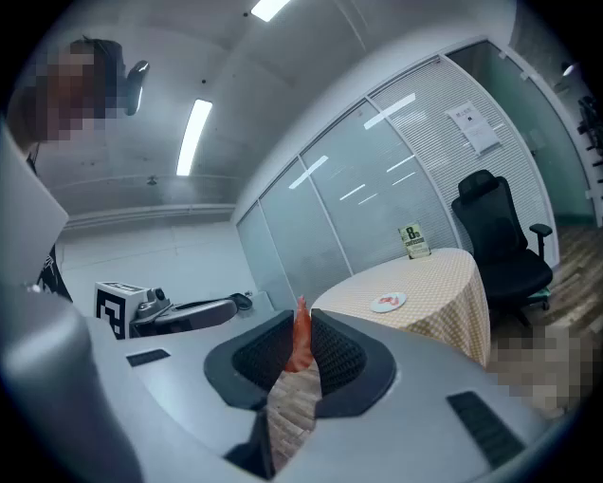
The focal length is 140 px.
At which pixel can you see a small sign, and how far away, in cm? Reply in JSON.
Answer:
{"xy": [412, 239], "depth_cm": 85.9}

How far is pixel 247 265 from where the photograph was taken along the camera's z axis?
2.96m

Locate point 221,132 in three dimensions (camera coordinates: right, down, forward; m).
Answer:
(-1.384, -1.882, 1.927)

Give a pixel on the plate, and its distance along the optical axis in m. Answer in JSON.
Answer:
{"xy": [388, 303], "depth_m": 0.509}

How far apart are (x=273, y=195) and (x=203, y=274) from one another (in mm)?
1992

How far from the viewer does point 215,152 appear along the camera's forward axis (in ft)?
7.29

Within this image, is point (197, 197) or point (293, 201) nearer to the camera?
point (293, 201)

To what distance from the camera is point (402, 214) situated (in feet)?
3.72

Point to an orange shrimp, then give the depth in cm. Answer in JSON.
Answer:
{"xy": [301, 339], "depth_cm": 10.0}

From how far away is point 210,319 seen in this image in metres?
0.15

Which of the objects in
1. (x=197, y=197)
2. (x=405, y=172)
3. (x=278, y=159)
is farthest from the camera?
(x=197, y=197)

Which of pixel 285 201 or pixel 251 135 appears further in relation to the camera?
pixel 251 135

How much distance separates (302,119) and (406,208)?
1.75m

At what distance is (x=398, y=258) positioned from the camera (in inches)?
43.65

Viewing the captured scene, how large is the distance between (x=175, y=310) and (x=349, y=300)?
79.3cm

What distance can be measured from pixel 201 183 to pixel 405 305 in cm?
359.3

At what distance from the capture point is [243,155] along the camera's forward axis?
2525 mm

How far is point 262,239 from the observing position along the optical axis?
250.1cm

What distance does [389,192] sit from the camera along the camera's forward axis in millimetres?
1178

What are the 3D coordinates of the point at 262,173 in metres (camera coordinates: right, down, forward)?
(-0.673, -1.168, 2.268)
